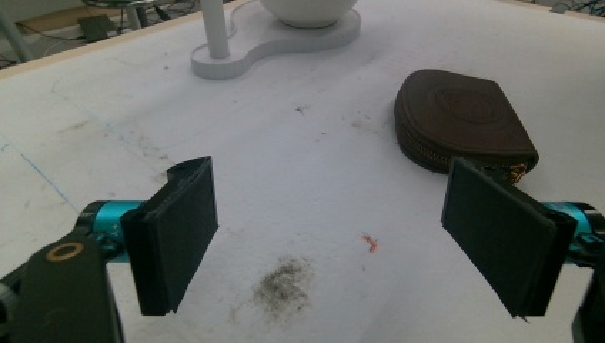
Estimate the true distance between the spot at pixel (328, 169) and the spot at pixel (296, 82). (Unit: inches)
Answer: 4.9 inches
Distance from the spot at pixel (420, 157) to the spot at pixel (464, 187) (inches)?
Answer: 5.0 inches
How far off is the spot at pixel (361, 252) from whoever took this picture (inches)?
Answer: 6.7 inches
